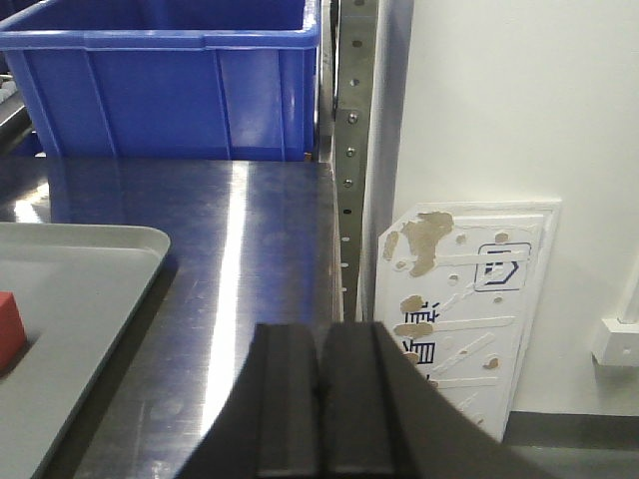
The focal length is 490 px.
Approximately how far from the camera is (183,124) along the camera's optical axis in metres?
0.553

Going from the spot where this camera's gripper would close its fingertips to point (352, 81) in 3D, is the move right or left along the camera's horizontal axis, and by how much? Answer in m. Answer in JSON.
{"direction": "right", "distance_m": 0.043}

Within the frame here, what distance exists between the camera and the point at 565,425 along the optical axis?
1044 mm

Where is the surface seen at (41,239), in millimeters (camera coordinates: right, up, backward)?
(-218, -14, -388)

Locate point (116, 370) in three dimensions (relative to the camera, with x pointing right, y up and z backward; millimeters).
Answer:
(-115, -84, -278)

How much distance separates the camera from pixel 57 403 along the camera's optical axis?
254 millimetres

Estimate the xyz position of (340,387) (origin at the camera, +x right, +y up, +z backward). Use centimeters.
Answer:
(0.4, -3.2, -9.4)

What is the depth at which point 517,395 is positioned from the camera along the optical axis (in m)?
1.016

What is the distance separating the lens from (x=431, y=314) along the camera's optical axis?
885 millimetres

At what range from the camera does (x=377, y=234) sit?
868mm

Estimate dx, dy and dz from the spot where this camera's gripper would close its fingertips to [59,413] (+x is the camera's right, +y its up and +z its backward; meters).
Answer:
(-0.131, -0.066, -0.128)

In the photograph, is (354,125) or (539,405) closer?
(354,125)

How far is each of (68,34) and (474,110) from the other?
0.540 m

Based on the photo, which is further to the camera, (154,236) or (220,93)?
(220,93)

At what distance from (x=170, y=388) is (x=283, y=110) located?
0.348 m

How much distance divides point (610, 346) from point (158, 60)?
2.968 ft

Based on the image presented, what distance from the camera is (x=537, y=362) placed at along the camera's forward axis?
0.975 meters

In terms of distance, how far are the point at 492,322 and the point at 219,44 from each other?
26.96 inches

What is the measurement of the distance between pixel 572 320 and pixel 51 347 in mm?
908

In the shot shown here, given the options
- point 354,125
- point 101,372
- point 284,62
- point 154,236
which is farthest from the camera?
point 354,125

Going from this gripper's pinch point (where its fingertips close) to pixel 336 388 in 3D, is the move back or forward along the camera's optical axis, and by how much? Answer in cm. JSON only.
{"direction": "back", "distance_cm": 3.0}

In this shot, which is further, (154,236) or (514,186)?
(514,186)

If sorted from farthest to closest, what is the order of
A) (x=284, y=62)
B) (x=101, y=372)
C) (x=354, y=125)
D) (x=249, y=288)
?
(x=354, y=125), (x=284, y=62), (x=249, y=288), (x=101, y=372)

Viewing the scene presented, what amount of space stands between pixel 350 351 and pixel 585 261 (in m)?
0.901

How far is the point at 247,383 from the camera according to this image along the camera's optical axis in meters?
0.090

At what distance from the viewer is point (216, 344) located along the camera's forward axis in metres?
0.299

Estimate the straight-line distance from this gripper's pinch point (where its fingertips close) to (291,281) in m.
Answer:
0.236
